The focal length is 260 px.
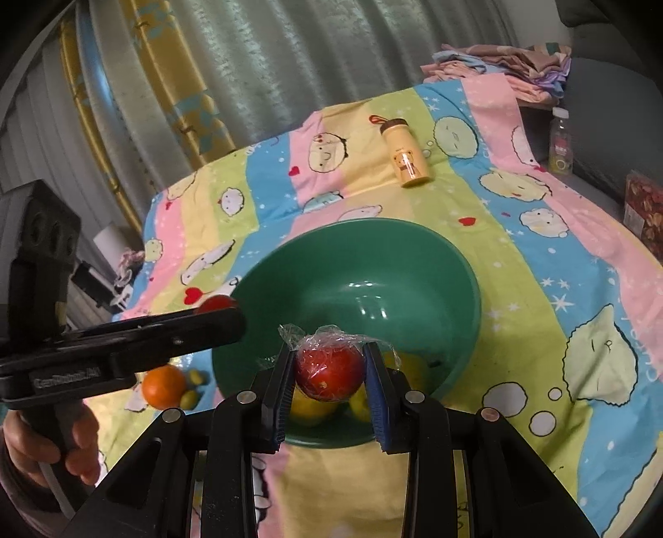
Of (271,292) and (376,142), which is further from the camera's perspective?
(376,142)

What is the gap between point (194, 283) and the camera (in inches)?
18.69

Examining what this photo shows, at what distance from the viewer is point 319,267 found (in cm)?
27.6

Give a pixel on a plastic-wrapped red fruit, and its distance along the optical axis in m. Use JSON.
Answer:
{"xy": [329, 373], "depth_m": 0.101}

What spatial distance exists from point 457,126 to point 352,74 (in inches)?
23.44

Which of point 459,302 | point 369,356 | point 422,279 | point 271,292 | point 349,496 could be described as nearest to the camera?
point 369,356

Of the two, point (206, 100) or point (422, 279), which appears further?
point (206, 100)

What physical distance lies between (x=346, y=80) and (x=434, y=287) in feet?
3.25

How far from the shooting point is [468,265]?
16.3 centimetres

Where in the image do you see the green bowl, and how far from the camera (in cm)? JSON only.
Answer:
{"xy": [434, 249], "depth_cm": 20.4}

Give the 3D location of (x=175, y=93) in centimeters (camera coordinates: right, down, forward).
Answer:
(-65.7, -81.1, 71.0)

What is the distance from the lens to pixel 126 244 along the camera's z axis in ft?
3.46

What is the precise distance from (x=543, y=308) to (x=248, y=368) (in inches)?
11.22

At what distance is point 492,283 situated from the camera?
0.23 m

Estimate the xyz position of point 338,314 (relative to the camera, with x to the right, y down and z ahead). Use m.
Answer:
(0.009, 0.033, 0.268)

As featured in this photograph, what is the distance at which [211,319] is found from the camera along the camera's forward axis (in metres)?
0.12

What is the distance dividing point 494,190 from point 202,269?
1.996ft

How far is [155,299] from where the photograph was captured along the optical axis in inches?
20.82

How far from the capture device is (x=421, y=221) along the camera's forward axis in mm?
356
